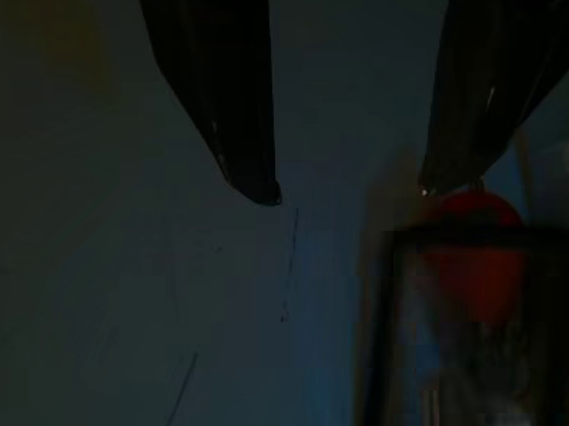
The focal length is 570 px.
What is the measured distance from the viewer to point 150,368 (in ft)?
0.571

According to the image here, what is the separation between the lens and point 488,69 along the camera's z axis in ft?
0.254

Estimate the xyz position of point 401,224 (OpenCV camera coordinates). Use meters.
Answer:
(0.048, 0.005, 0.232)

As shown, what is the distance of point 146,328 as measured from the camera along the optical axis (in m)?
0.177

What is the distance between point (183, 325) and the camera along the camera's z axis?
18.2 centimetres

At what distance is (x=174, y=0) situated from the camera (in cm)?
7.0

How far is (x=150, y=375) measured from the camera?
0.173m

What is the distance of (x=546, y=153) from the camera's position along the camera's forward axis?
0.902 feet

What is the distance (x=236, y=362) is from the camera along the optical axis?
186mm

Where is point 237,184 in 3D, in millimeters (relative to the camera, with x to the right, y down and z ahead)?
(-8, -5, 99)

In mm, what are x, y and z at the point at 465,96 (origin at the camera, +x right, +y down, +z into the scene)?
(27, -18, 86)

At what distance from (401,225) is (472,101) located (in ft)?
0.496

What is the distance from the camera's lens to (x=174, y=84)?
0.265 feet
